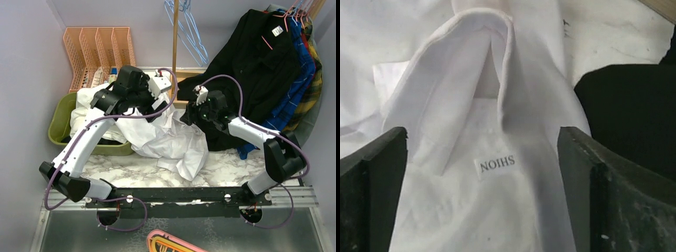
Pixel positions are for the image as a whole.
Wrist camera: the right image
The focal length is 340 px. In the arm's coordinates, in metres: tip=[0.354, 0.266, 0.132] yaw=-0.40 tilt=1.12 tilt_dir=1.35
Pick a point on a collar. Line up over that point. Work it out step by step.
Collar: at (471, 53)
Going straight down, the gripper lands at: (506, 137)
Offset right in the picture ≈ -0.028 m
Offset up in the picture ≈ 0.053 m
Picture right, in the arm's axes = (cos(yaw), sin(yaw)) = (cos(-0.40), sin(-0.40)) = (0.921, -0.389)
Picture up, in the arm's axes = (-sin(yaw), cos(yaw)) = (0.389, 0.921)
Move = offset right * picture right + offset up * picture up = -0.028 * (0.921, -0.389) + 0.053 * (0.389, 0.921) = (-0.005, 0.060) m
Goal = tip + move = (0.354, 0.266) + (-0.005, 0.060) = (0.349, 0.326) m
Length of the move = sqrt((-0.005)^2 + 0.060^2) = 0.060 m
Lined up before moving (within 0.02 m)? 0.060 >= 0.02, so no
